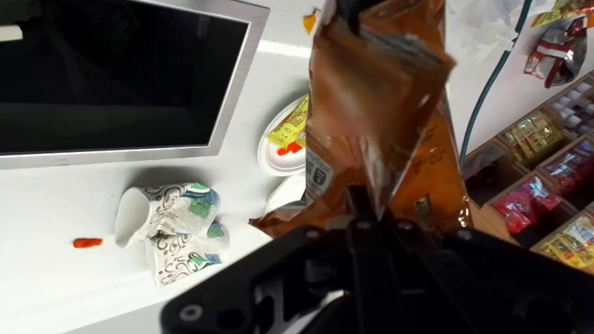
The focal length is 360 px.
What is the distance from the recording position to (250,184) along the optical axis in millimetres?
545

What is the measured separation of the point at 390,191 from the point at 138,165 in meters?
0.342

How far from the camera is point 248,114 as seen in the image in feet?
1.424

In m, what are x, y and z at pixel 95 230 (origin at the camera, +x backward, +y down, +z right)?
(-0.434, 0.077, -0.244)

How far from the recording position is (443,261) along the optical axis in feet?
0.324

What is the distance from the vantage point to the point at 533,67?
72.4 centimetres

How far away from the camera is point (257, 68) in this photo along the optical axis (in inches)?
15.34

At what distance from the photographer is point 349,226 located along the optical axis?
12.7 centimetres

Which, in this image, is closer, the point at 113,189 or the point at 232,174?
the point at 113,189

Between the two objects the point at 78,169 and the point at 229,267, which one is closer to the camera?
the point at 229,267

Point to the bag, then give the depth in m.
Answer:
(433, 163), 0.148 m

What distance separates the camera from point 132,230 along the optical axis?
41.5 centimetres

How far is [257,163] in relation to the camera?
515mm

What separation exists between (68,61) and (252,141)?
0.755 ft

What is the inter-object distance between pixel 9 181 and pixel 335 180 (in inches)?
12.90

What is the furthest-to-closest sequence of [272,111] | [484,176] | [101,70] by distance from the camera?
[484,176]
[272,111]
[101,70]

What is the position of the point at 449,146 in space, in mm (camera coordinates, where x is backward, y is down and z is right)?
(-148, -9, 62)

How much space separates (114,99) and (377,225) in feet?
0.976
